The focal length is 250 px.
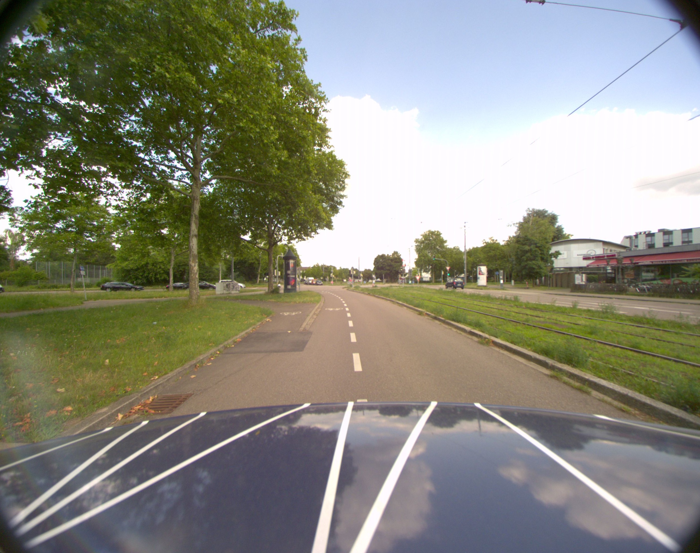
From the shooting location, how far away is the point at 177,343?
5.37 meters

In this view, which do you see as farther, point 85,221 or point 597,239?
point 597,239

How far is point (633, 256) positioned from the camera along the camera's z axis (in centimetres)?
2420

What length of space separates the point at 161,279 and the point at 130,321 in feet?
190

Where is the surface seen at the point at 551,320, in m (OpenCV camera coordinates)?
(7.68, 1.58, 9.42)

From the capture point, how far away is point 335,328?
832 cm

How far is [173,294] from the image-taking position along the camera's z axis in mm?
27396

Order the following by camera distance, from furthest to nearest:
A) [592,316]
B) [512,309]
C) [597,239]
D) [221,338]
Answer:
[597,239], [512,309], [592,316], [221,338]

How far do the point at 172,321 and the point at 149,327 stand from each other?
24.1 inches

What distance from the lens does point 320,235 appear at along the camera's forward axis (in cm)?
1835

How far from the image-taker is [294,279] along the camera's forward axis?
95.5ft

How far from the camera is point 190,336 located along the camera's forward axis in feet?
21.2

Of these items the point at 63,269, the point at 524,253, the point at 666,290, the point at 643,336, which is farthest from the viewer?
the point at 63,269

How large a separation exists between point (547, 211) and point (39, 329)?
74867 millimetres

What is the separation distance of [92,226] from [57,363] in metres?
36.4

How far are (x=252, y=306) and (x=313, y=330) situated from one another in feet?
25.2

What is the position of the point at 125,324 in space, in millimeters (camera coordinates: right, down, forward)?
(-7333, 1474, 7988)

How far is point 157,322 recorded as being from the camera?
823 cm

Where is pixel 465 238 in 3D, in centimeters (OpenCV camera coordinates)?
(2000, -709, 4300)

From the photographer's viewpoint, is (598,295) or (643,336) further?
(598,295)

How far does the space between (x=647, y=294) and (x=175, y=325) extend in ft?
105

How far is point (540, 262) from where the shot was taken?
3475 centimetres
